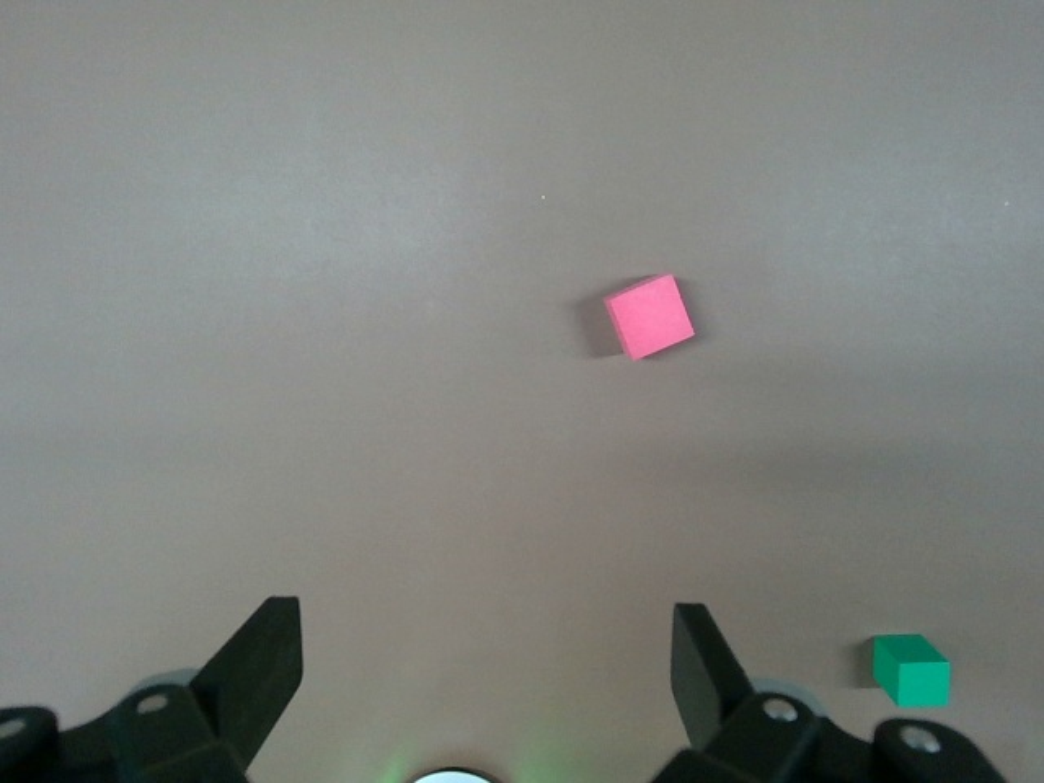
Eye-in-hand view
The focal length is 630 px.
distance from camera to the pink cube located at (646, 310)? Measure in centimetres. about 56.3cm
Measure the width of the pink cube located at (646, 310) from the image. Measure in centimetres. about 6.3cm
Estimate the true distance between the pink cube located at (646, 310) and the green cube located at (911, 669). Measure in centimetres. about 44.1cm
